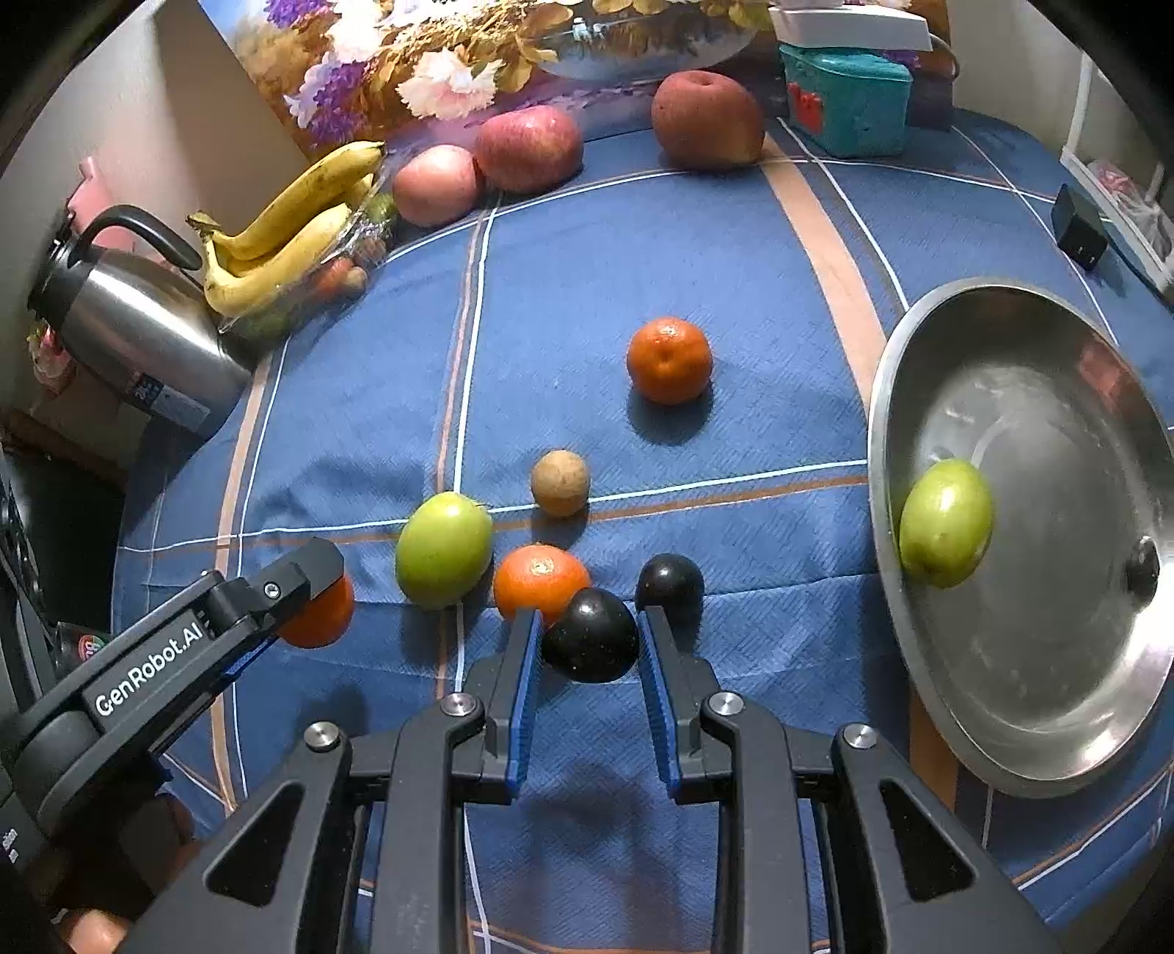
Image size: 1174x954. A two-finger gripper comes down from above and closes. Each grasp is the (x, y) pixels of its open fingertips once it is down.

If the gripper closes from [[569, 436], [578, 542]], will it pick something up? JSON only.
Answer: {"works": true}

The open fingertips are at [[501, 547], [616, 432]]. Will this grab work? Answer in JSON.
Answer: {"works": false, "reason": "blocked"}

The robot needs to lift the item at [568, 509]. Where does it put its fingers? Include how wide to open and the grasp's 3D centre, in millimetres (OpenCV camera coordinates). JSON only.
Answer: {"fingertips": [[528, 528], [605, 448]], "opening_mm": 48, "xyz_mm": [-8, -7, 192]}

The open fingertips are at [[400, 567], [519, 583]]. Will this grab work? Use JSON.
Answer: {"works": true}

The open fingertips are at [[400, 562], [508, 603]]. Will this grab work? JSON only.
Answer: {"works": true}

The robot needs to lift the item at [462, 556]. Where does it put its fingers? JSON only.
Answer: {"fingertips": [[440, 629], [493, 495]]}

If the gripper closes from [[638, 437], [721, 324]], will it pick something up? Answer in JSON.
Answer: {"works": true}

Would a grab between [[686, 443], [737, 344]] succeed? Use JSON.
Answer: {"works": false, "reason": "slips"}

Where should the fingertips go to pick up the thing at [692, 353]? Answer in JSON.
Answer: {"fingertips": [[608, 386], [737, 360]]}

